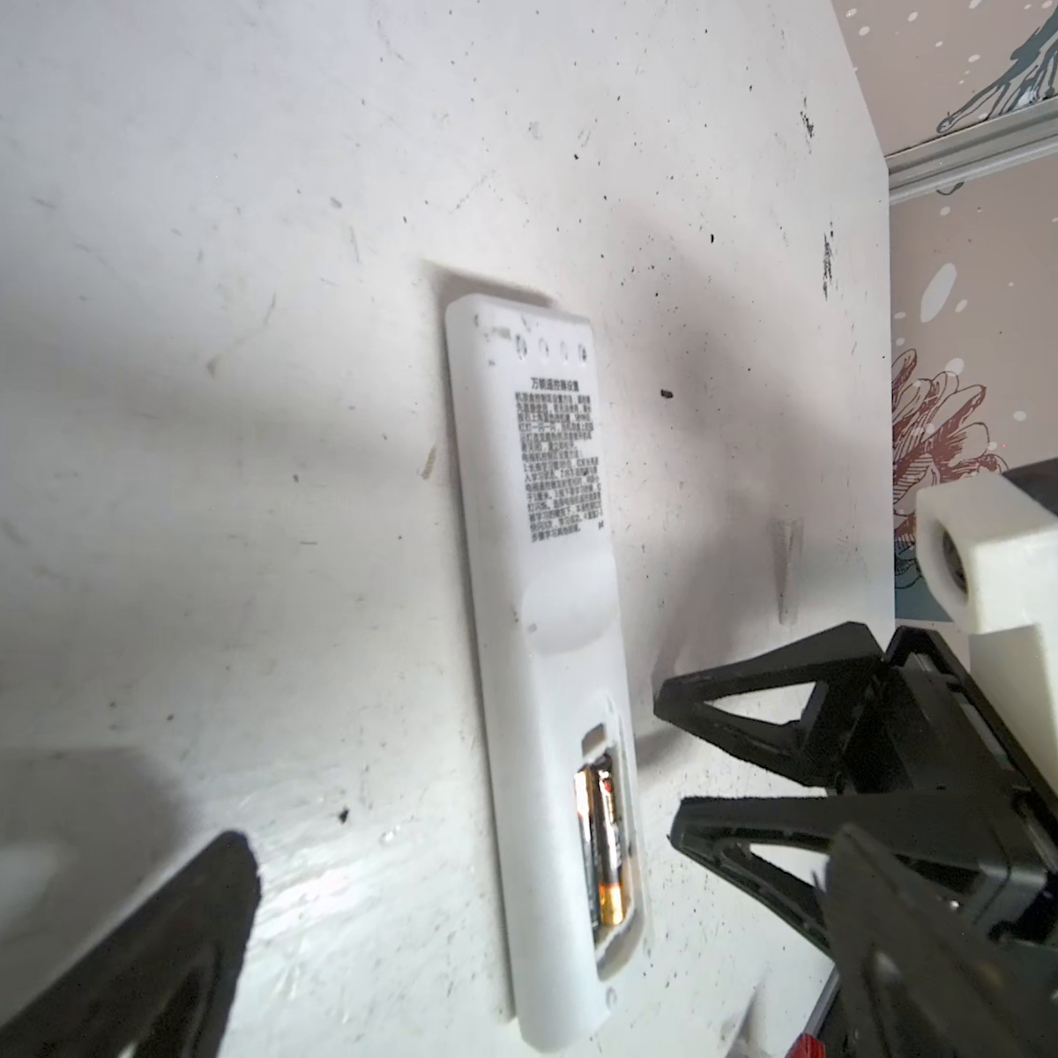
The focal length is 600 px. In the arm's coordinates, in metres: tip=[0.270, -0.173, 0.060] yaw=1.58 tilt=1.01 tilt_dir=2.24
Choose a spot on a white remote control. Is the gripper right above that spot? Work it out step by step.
White remote control: at (519, 350)
Spot straight below the gripper: (346, 791)
Error right in the picture ~ 0.033 m
Error up in the picture ~ 0.093 m
Picture right, in the arm's axes = (cos(yaw), sin(yaw)) = (cos(1.58), sin(1.58)) = (-0.009, 1.000)
Picture up, in the arm's axes = (-sin(yaw), cos(yaw)) = (-1.000, -0.009)
Move = error right * picture right + error up * picture up = 0.033 * (-0.009, 1.000) + 0.093 * (-1.000, -0.009) = (-0.093, 0.032) m
New position = tip + move = (0.270, -0.173) + (-0.093, 0.032) = (0.177, -0.141) m
Length of the move = sqrt((-0.093)**2 + 0.032**2) = 0.098 m
Lined up (within 0.02 m)? 0.098 >= 0.02, so no
